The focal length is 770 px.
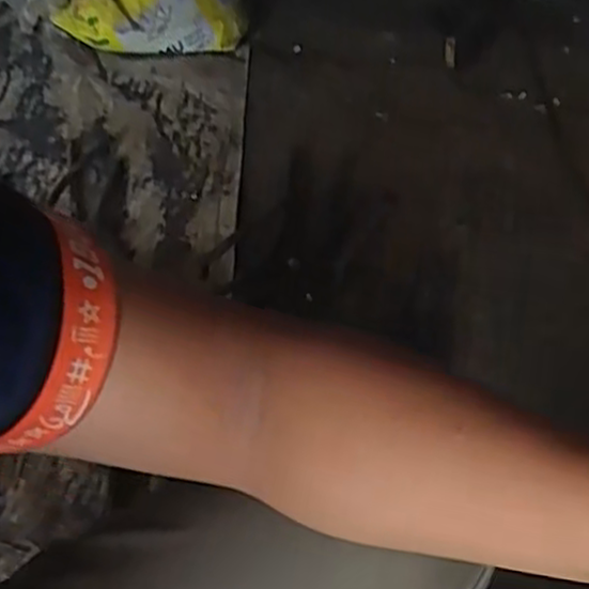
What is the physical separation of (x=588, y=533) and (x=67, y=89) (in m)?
1.361

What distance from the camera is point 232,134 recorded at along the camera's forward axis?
1.357 m

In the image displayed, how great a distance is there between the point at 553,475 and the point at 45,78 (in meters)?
1.392

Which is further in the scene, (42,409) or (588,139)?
(588,139)

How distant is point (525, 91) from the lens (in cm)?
133.1

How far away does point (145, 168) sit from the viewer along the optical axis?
131.3cm

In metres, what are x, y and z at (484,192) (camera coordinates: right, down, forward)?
(0.297, -0.156, 1.185)

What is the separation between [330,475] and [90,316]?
104mm

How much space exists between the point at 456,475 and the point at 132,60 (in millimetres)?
1331

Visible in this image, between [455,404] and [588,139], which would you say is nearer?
[455,404]

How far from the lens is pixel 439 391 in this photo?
0.292 meters

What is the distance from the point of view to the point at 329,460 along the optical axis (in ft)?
0.977

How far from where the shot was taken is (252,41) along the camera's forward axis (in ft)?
5.055

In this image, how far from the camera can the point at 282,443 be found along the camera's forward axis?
0.309m

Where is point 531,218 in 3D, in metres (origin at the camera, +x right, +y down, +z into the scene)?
(0.366, -0.117, 1.160)

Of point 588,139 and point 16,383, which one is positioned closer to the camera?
point 16,383

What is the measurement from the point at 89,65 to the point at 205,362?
4.315 ft

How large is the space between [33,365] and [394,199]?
957mm

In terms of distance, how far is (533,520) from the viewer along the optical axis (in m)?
0.264

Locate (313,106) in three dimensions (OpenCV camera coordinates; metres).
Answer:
(0.045, -0.331, 1.449)

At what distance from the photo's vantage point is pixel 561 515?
0.853ft
